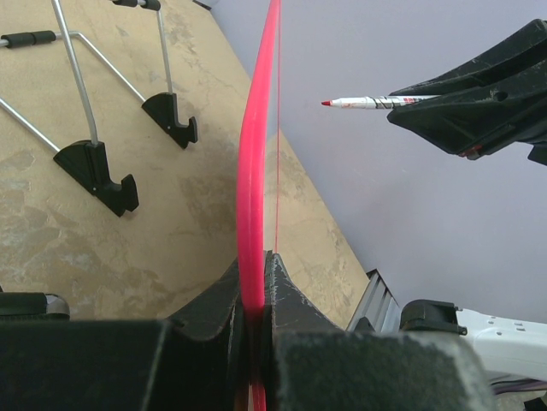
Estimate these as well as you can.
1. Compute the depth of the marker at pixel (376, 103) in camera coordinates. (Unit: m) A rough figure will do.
0.27m
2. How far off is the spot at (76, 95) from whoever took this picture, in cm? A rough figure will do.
33cm
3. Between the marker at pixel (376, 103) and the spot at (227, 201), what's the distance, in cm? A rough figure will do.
24cm
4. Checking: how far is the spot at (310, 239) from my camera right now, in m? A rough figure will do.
0.58m
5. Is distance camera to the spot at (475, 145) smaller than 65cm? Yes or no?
Yes
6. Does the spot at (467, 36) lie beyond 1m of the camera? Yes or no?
No
